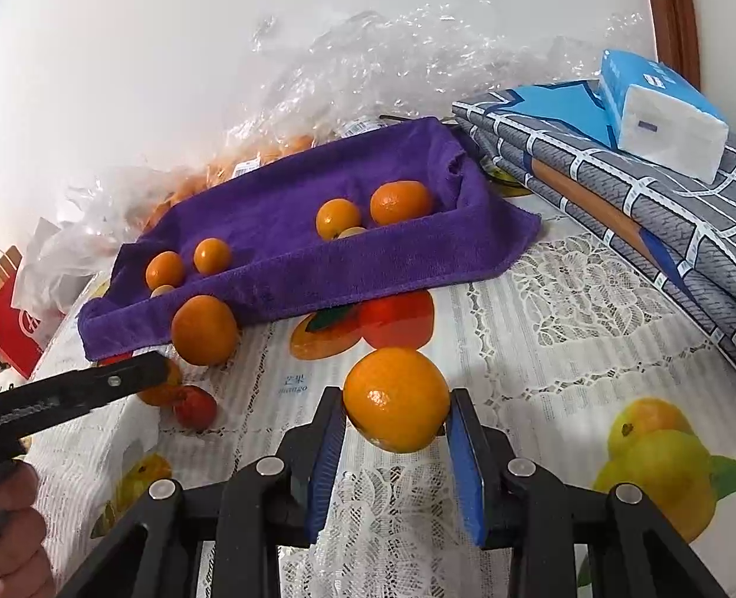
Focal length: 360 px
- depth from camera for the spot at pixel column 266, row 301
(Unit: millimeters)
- 217 mm
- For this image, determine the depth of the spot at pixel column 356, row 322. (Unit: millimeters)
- 202 mm
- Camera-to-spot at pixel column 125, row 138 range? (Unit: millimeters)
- 496 mm
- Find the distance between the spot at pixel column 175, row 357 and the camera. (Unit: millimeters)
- 234 mm
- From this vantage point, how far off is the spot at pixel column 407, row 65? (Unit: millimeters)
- 389 mm
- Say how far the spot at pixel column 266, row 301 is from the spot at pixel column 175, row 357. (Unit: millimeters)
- 89 mm
